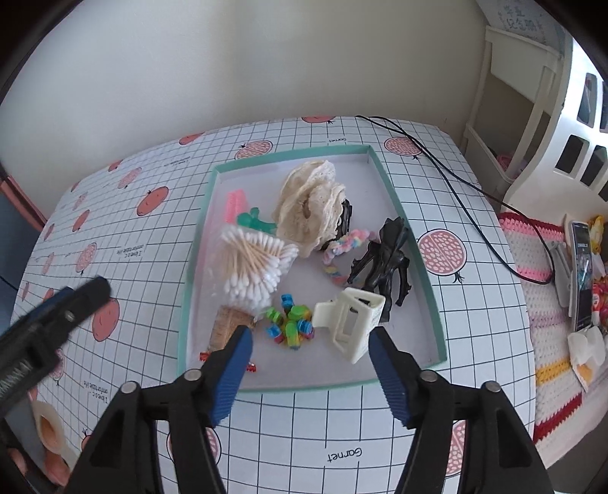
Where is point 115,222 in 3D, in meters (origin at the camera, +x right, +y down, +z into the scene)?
(-0.368, -0.087, 0.327)

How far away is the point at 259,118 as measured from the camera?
1.525 ft

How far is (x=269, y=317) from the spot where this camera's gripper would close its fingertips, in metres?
0.056

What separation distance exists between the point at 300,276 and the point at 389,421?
16.6cm

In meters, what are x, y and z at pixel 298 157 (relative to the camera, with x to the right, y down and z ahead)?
(-0.013, -0.159, 0.309)

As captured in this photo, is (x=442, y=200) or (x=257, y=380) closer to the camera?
(x=257, y=380)

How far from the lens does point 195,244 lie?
24.0 cm

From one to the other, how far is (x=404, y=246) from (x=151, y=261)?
32.0cm

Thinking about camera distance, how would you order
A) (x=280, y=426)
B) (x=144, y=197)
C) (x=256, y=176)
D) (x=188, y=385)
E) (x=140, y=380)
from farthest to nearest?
(x=144, y=197) > (x=256, y=176) > (x=140, y=380) > (x=280, y=426) > (x=188, y=385)

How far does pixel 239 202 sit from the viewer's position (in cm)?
26.6

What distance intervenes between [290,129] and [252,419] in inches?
17.94

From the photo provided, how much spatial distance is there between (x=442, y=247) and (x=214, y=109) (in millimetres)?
562

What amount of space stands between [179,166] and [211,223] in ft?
0.697

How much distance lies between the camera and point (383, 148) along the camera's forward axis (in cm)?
33.9

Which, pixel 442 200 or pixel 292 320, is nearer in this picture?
pixel 292 320

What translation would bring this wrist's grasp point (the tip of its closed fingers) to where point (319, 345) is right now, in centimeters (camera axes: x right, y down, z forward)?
(0.9, 3.3, 7.3)

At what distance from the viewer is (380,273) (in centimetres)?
20.2

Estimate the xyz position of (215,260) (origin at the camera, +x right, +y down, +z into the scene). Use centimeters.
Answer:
(-8.2, -0.6, 19.7)

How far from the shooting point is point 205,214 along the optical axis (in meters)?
0.266

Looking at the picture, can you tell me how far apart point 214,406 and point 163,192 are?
402 mm

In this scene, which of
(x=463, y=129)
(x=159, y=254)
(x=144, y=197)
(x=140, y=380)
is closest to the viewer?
(x=140, y=380)

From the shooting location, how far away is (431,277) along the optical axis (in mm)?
226

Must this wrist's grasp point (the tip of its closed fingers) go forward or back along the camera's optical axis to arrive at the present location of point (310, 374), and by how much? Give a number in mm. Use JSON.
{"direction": "forward", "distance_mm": 61}

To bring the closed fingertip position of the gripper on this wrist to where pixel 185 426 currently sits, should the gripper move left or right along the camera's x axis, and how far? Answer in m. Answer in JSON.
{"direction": "left", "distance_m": 0.036}

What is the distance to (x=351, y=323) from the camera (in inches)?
7.28

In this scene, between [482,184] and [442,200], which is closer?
[442,200]

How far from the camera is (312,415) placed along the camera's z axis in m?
0.174
